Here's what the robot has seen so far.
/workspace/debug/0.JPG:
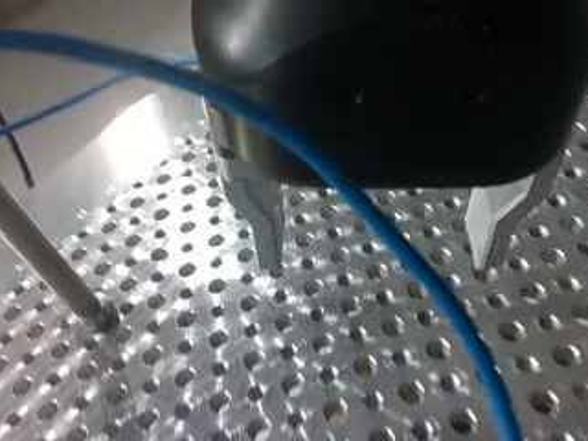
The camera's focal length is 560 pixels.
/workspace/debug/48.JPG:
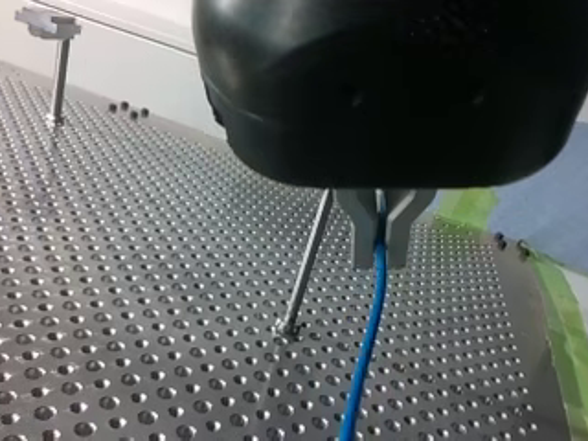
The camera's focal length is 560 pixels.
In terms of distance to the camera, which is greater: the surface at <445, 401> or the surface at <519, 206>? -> surface at <519, 206>
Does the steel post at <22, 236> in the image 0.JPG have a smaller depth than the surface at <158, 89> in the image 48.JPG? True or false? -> true
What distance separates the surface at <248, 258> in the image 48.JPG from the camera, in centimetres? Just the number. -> 46.0
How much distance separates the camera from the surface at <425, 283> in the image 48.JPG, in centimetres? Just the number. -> 51.0
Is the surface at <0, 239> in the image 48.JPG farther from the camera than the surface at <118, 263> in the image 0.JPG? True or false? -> true
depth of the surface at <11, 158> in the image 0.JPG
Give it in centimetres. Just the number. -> 38.7
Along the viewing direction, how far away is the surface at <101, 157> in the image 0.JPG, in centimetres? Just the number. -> 34.4
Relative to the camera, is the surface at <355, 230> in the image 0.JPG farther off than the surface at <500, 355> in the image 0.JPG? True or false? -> true
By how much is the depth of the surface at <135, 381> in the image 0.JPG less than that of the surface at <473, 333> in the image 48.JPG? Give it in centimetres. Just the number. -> 21.4
